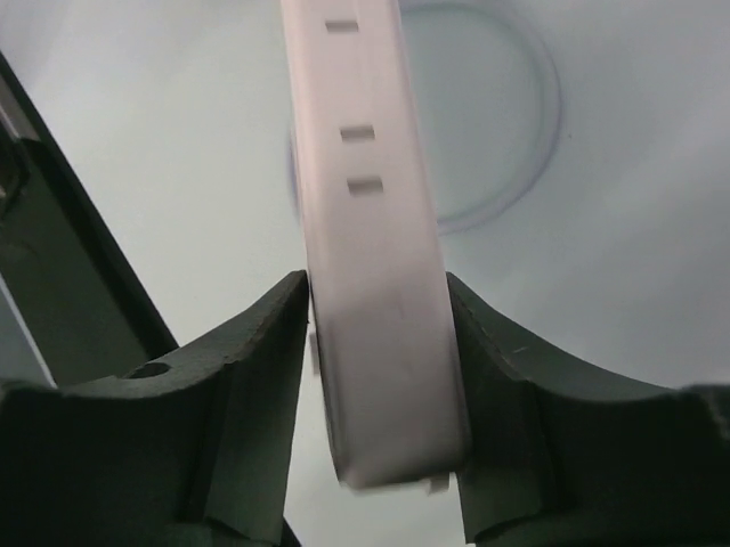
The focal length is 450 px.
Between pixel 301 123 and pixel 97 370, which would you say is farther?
pixel 97 370

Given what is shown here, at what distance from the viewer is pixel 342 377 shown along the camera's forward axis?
0.10m

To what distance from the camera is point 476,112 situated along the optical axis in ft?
0.82

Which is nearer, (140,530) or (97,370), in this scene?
(140,530)

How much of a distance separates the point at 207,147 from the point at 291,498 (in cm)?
26.3

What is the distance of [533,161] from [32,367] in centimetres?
47.0

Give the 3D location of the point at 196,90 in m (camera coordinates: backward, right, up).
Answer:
(-0.347, -0.136, 0.146)

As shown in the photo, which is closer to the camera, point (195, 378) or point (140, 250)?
point (195, 378)

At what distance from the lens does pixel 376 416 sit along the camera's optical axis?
98 mm

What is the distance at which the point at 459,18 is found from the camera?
0.25m

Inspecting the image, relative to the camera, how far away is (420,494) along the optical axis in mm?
259

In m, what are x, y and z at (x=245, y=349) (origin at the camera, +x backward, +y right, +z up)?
(-0.080, -0.022, -0.013)

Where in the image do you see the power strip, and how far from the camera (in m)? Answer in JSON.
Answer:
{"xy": [376, 228], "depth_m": 0.109}

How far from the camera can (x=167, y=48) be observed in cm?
36.4

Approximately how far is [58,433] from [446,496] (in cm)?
25.1

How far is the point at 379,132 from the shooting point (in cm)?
11.7

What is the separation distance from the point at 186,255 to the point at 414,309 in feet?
0.95

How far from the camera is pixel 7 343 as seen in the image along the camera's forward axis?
442mm
